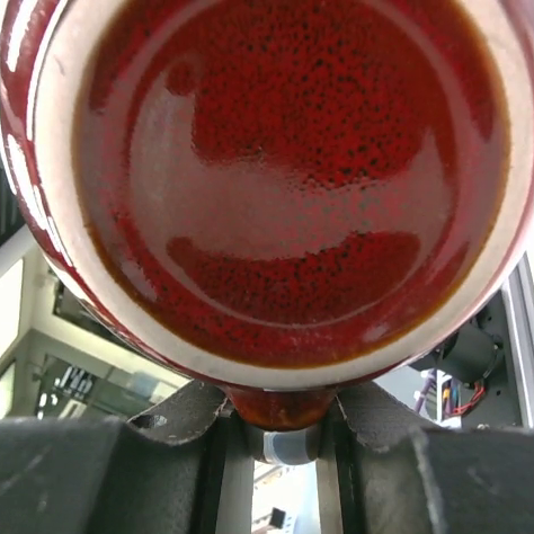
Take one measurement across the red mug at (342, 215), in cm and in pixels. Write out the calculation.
True size: about 8.8 cm
Edges: (24, 215), (531, 215)
Size in the image = 531 - 24 = 507 px
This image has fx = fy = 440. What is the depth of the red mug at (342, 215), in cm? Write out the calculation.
Distance = focal length * true size / size in the image = 440 * 8.8 / 507 = 7.6 cm
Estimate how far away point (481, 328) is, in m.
0.53
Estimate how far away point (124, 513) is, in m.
0.03
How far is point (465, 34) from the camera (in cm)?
6.6
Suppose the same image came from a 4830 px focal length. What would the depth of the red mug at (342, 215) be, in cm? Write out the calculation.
Distance = focal length * true size / size in the image = 4830 * 8.8 / 507 = 83.8 cm
